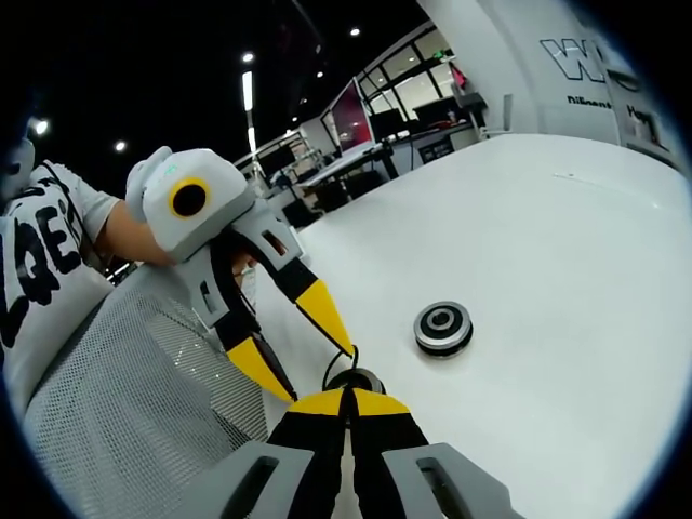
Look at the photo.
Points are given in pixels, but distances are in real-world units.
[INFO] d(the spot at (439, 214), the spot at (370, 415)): 12.7 inches
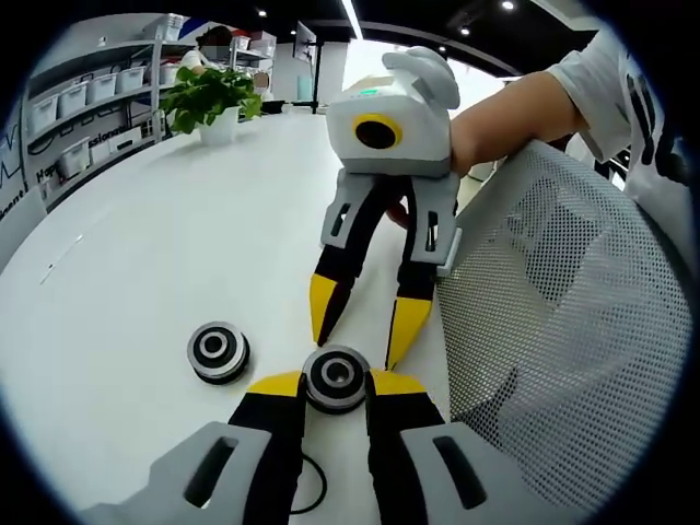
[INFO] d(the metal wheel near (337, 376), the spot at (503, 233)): 8.2 inches
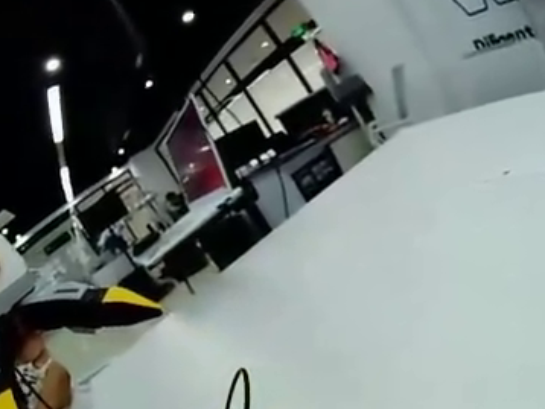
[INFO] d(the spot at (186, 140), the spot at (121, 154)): 185.2 inches
